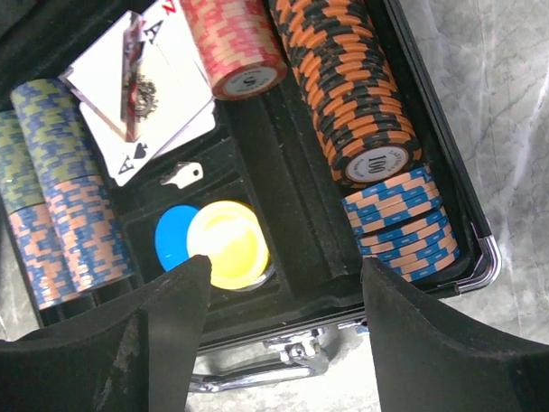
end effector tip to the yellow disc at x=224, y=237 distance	78 mm
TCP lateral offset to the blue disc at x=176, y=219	70 mm left
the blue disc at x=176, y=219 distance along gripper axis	72 mm
